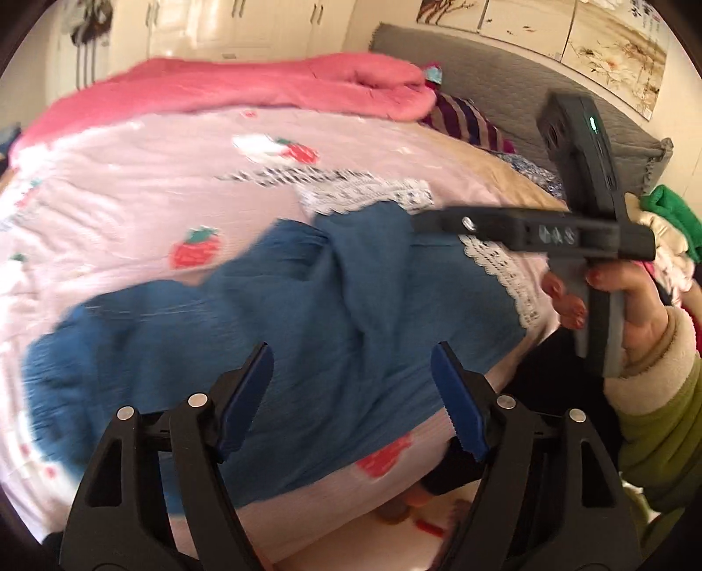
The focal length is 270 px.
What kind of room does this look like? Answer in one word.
Bedroom
Looking at this photo, what's the depth of point 477,95, in mm?
Roughly 1124 millimeters.
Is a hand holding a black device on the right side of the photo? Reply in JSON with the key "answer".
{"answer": "yes"}
At what distance from the camera does the bed located at 132,185 appear, in mm?
Roughly 283 millimeters.
distance camera point 220,191
[mm]
Roughly 314 millimeters.
am i right that point 161,236 is further from camera than the spot located at 307,316
True or false?
True.
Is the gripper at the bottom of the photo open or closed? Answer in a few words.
It is open.
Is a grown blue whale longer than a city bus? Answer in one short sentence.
Yes, a grown blue whale is usually longer than a city bus.
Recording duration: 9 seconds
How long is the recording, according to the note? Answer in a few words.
9 seconds
